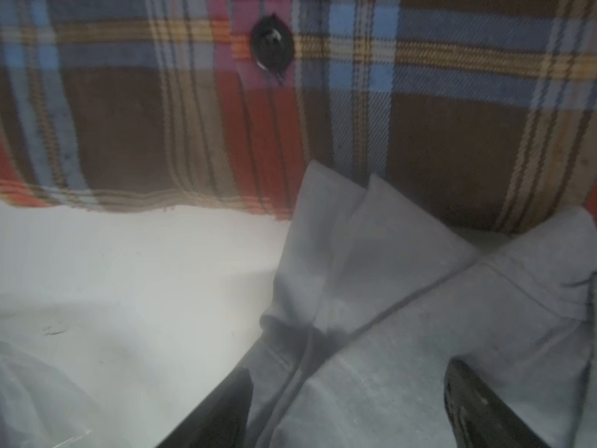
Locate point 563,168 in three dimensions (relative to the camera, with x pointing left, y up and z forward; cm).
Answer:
(-10.4, 2.0, 8.8)

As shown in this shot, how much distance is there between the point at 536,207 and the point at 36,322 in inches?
13.54

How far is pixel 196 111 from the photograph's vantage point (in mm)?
111

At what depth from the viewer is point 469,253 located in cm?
9.3

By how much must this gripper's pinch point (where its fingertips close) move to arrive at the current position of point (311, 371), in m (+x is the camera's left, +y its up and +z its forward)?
(0.008, -0.010, 0.020)

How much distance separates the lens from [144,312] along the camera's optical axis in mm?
186

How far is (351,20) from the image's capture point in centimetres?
9.2

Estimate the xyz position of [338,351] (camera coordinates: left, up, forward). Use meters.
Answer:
(-0.018, -0.052, 0.108)

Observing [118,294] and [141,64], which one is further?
[118,294]

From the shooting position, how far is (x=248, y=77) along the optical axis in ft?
0.341

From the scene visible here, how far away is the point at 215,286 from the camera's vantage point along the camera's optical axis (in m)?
0.163

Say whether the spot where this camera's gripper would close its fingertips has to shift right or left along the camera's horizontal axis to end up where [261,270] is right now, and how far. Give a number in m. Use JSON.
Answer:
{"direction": "left", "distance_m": 0.035}

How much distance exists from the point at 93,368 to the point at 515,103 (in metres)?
0.312

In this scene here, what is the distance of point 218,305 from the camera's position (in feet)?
0.539

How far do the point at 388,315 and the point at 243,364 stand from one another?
0.223 ft

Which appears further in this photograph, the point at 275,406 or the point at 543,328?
the point at 275,406

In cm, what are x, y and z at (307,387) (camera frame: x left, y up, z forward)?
(-0.4, -6.7, 10.9)

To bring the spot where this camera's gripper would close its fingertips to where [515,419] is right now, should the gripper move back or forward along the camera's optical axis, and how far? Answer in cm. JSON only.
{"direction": "back", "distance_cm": 3.6}

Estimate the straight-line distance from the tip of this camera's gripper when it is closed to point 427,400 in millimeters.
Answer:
40

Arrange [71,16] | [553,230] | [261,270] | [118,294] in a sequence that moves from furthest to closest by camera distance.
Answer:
[118,294], [261,270], [71,16], [553,230]

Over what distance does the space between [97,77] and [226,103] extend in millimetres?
50

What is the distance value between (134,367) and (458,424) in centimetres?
21.9

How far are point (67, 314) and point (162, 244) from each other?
111 millimetres

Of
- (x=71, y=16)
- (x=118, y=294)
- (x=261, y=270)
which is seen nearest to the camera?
(x=71, y=16)

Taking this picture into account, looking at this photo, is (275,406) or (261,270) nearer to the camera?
(275,406)

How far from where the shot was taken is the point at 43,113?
11.3cm

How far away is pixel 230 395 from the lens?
80 mm
